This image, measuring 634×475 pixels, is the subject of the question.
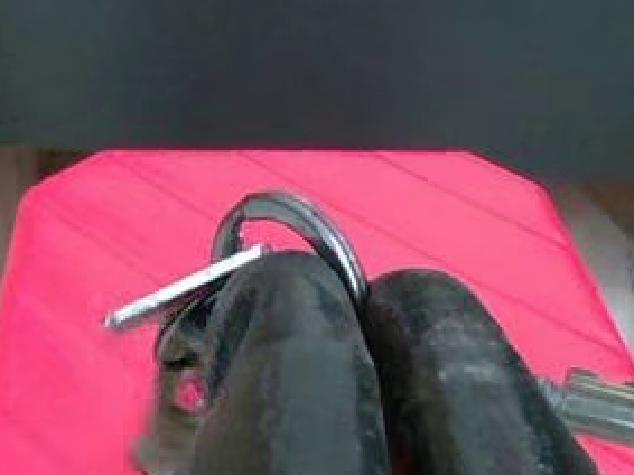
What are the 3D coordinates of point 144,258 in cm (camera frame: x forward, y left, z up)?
(39.8, 7.6, -1.0)

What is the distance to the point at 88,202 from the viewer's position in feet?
1.41

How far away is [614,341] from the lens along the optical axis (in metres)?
0.39

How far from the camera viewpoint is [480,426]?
65 mm

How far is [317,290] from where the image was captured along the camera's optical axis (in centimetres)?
8.0

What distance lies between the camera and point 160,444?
0.31 m

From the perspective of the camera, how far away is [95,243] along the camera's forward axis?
1.325ft

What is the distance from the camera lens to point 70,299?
0.37 m

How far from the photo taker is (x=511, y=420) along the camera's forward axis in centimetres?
6.5

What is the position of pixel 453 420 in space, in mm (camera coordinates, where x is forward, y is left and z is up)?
(66, -10, -13)

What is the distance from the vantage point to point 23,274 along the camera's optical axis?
15.16 inches

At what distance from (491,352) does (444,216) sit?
0.38m

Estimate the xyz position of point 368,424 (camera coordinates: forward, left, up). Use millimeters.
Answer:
(63, -4, -13)
